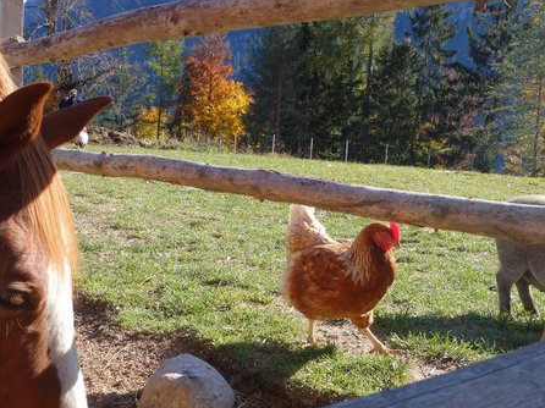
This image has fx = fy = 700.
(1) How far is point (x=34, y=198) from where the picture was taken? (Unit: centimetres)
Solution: 89.2cm.
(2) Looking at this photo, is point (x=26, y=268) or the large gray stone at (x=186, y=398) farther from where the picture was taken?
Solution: The large gray stone at (x=186, y=398).
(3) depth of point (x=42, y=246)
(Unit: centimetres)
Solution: 88.6cm.
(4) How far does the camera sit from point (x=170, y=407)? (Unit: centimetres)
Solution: 162.9cm.
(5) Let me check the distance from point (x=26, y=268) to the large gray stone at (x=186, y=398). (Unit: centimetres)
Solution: 82.3cm.
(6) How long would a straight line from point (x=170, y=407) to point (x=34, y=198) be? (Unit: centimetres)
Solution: 86.1cm.
